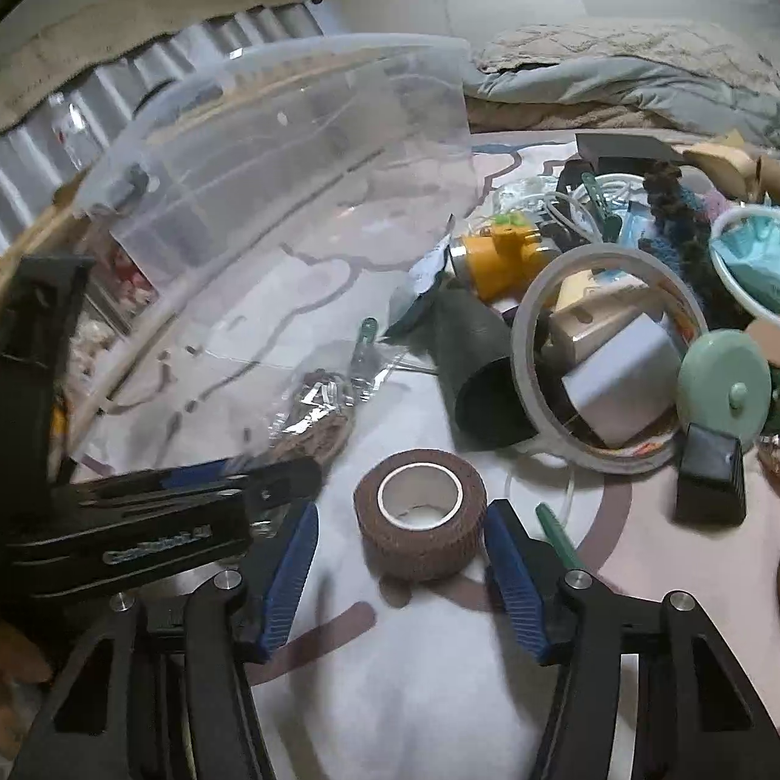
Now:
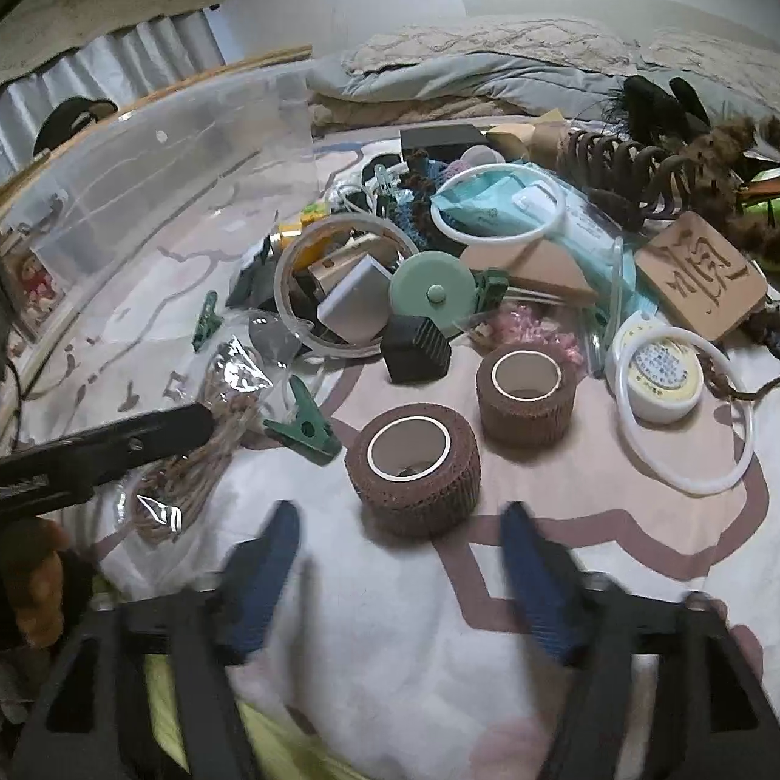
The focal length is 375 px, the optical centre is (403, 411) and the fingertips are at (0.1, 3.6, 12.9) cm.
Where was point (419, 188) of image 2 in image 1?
[686, 221]
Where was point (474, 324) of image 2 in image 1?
[772, 446]
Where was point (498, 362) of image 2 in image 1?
out of view
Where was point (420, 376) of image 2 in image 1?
[712, 517]
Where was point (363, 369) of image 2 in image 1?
[633, 495]
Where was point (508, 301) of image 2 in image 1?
out of view
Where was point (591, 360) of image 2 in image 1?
out of view
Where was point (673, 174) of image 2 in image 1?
out of view
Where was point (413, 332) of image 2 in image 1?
[724, 460]
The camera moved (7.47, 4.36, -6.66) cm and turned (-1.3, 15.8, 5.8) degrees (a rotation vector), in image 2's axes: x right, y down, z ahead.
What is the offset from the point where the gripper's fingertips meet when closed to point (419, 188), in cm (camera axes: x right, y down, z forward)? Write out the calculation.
Match in image 1: (686, 221)
Lens distortion: too large to triangulate
Depth by eye ≈ 21.5 cm
Right of the camera ≈ 1.0 cm
Down from the camera ≈ -14.6 cm
Offset = (right, down, depth) − fingertips = (1.0, -14.6, 21.5) − (0.1, 3.6, 12.9) = (0.9, -18.2, 8.6) cm
Between the fingers? no
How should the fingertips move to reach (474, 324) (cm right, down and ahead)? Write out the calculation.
Match in image 1: (772, 446)
Lens distortion: too large to triangulate
Depth by eye ≈ 18.7 cm
Right of the camera ≈ 3.7 cm
Down from the camera ≈ -4.5 cm
Offset = (right, down, depth) − fingertips = (3.7, -4.5, 18.7) − (0.1, 3.6, 12.9) = (3.6, -8.1, 5.8) cm
Between the fingers? no
